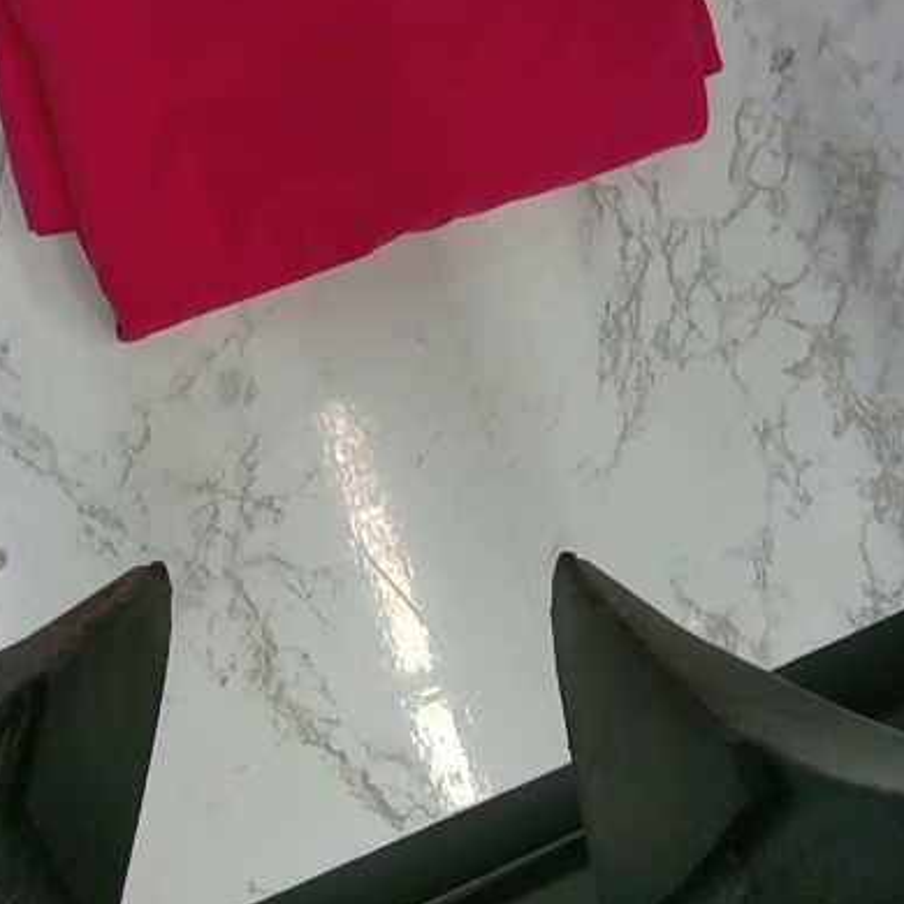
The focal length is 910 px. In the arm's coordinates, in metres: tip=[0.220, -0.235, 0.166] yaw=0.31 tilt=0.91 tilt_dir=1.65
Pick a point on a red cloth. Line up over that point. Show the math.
Red cloth: at (249, 98)
Going straight down, the gripper lands at: (230, 528)
Offset right in the image ≈ 0.001 m
Offset up in the image ≈ 0.129 m
Image right, in the arm's axes = (cos(yaw), sin(yaw)) = (cos(0.31), sin(0.31)) = (0.952, 0.305)
Image up, in the arm's axes = (-sin(yaw), cos(yaw)) = (-0.305, 0.952)
Move = offset right * image right + offset up * image up = 0.001 * (0.952, 0.305) + 0.129 * (-0.305, 0.952) = (-0.038, 0.123) m
Target = tip + move = (0.220, -0.235) + (-0.038, 0.123) = (0.182, -0.112) m
Distance to move = sqrt((-0.038)^2 + 0.123^2) = 0.129 m
Lined up already (within 0.02 m)? 0.129 >= 0.02, so no
